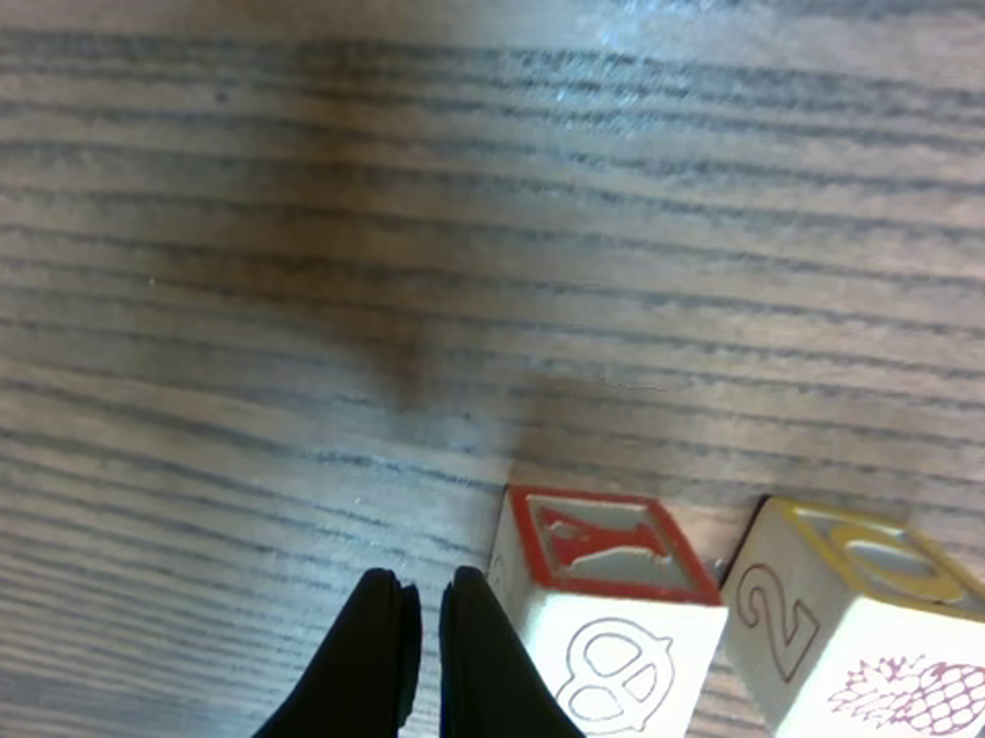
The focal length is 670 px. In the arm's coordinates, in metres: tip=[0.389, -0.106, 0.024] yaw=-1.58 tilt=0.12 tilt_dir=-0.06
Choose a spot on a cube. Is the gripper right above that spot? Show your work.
Cube: pixel (881, 646)
Spot straight below the gripper: (400, 494)
Error right in the image ≈ 0.072 m
Error up in the image ≈ -0.008 m
Image right, in the arm's axes = (cos(yaw), sin(yaw)) = (cos(-1.58), sin(-1.58)) = (-0.009, -1.000)
Image up, in the arm's axes = (-sin(yaw), cos(yaw)) = (1.000, -0.009)
Move = error right × image right + error up × image up = 0.072 × (-0.009, -1.000) + (-0.008) × (1.000, -0.009) = (-0.009, -0.072) m
Goal = tip + move = (0.389, -0.106) + (-0.009, -0.072) = (0.380, -0.178) m
Length of the move = √((-0.009)² + (-0.072)²) = 0.073 m
Lined up (within 0.02 m)? 0.073 ≥ 0.02, so no
